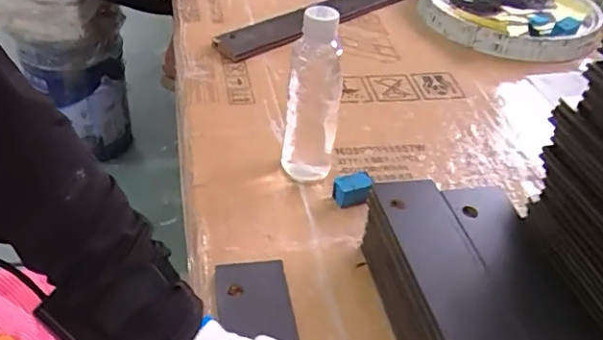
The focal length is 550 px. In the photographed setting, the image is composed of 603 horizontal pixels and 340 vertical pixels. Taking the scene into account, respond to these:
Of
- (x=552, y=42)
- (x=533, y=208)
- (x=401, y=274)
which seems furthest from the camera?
(x=552, y=42)

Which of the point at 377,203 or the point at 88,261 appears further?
the point at 377,203

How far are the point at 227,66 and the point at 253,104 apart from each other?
0.286ft

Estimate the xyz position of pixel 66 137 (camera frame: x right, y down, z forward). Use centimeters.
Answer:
(-14.7, -2.0, 34.1)

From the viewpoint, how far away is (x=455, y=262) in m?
0.451

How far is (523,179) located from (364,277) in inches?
9.55

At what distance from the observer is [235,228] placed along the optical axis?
1.739ft

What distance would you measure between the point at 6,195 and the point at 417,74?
54.5 cm

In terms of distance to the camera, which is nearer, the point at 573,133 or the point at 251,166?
the point at 573,133

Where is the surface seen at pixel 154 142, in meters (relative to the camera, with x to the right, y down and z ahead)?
(-0.472, -0.088, 1.748)

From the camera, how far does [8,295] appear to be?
0.501 metres

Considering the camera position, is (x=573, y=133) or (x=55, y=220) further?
(x=573, y=133)

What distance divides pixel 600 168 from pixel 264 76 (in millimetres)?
422

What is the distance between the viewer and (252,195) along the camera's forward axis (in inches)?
22.64

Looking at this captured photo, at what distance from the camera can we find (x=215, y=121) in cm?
66.8

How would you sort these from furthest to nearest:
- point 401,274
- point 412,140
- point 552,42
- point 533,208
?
point 552,42 → point 412,140 → point 533,208 → point 401,274

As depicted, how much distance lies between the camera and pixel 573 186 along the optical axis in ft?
1.557

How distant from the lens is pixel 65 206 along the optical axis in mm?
335

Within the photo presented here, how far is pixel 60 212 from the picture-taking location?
0.334 m

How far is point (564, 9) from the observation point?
2.536 feet

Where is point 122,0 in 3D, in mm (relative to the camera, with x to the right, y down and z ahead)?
(-400, -378, 1216)

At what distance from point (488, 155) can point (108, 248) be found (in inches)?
17.83

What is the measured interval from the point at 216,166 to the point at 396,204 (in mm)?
227
